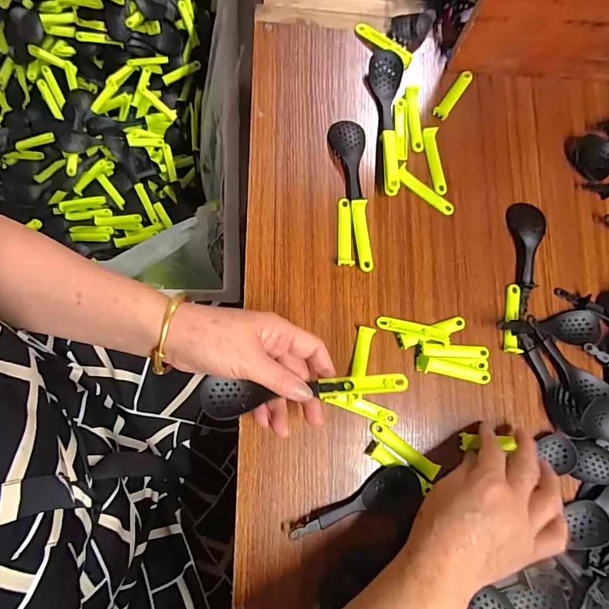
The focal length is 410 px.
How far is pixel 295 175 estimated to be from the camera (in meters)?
0.460

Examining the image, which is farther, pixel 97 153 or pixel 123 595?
pixel 97 153

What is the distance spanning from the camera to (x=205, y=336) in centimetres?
31.2

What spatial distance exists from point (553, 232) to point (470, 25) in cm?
24.1

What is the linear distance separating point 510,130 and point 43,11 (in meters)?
0.810

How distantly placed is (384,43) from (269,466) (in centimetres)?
49.2

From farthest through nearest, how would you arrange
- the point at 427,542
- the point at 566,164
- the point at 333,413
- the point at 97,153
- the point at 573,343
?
the point at 97,153 → the point at 566,164 → the point at 573,343 → the point at 333,413 → the point at 427,542

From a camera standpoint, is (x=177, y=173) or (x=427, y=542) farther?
(x=177, y=173)

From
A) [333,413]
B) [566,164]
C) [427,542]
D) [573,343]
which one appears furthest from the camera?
[566,164]

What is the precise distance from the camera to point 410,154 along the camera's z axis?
18.99 inches

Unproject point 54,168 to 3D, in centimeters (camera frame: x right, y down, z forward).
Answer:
(-44.3, -23.8, 75.3)

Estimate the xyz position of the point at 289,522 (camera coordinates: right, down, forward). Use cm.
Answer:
(-1.4, 20.7, 37.8)

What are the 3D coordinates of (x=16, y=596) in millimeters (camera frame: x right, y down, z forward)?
(-148, 151, 204)

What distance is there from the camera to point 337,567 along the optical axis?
1.200ft

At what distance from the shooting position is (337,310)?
43.0 cm

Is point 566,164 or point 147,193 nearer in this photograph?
point 566,164

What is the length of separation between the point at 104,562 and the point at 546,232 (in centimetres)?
57.7

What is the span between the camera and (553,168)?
1.656 ft

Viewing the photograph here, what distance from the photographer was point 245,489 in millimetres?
379

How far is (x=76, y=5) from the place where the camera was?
767mm

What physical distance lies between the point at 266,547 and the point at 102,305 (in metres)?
0.260

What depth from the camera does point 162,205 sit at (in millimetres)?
808

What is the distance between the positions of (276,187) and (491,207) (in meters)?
0.244
